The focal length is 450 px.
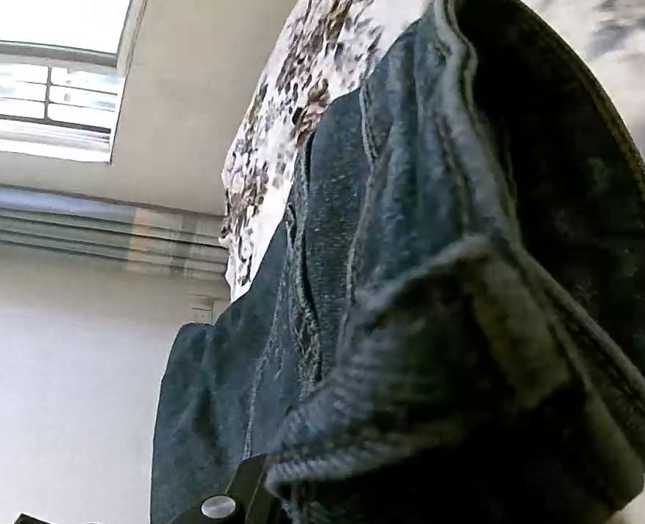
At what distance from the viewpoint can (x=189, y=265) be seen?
2.231 metres

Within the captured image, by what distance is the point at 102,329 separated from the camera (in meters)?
2.134

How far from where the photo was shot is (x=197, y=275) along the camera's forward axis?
2.284 m

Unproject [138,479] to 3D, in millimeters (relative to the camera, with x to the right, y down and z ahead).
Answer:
(-936, 1031, 1864)

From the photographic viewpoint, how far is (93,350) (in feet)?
6.795

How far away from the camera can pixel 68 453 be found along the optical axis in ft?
5.900

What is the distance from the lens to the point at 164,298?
2.336 m

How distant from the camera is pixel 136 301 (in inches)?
89.45

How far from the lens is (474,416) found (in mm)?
57

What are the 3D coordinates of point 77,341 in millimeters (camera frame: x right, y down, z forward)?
(-1301, 384, 2060)

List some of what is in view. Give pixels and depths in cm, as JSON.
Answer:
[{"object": "waistband", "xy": [521, 321], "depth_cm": 5.6}]
